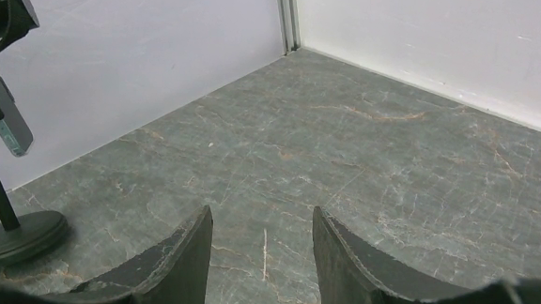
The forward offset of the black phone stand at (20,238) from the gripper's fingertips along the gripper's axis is 13.5 cm.
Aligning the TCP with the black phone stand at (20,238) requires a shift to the left.
